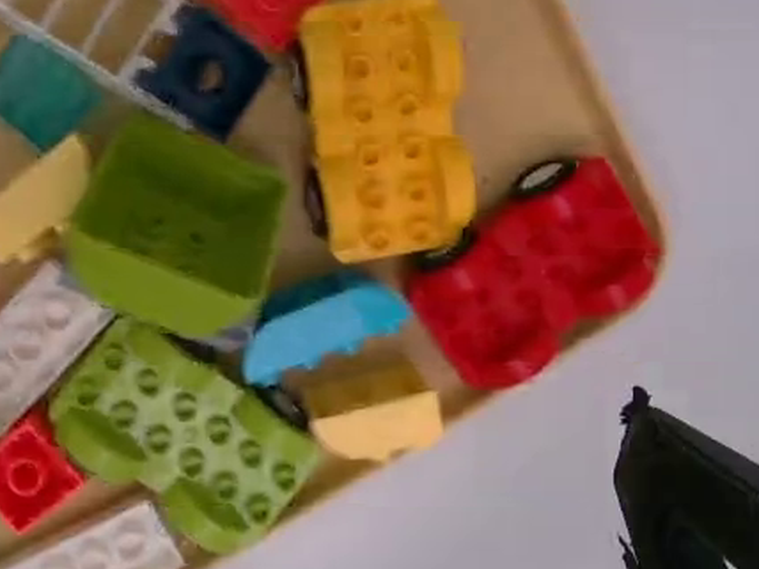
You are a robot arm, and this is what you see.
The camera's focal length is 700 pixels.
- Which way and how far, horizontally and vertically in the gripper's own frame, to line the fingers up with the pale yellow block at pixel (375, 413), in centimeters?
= right: 3.5, down: 11.2
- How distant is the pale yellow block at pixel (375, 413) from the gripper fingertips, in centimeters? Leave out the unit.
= 17.1
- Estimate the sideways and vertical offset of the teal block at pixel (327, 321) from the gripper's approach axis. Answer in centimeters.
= right: 1.7, down: 7.8
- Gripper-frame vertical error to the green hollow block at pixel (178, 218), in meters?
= down: 0.041
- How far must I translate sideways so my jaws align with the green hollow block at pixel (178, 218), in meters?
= left: 0.036
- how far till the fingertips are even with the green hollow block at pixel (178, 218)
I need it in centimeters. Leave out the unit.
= 14.5
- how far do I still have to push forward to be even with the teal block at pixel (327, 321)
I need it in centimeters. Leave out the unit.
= 13.6
